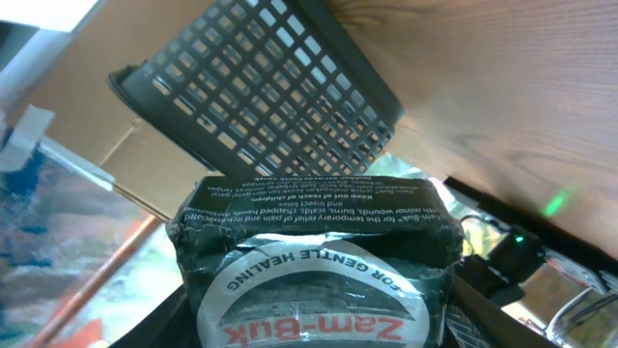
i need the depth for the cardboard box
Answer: About 28.9 inches from the camera.
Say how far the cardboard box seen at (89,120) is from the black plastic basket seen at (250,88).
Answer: Roughly 21.0 inches.
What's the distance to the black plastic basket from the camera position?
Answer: It's 16.8 inches away.
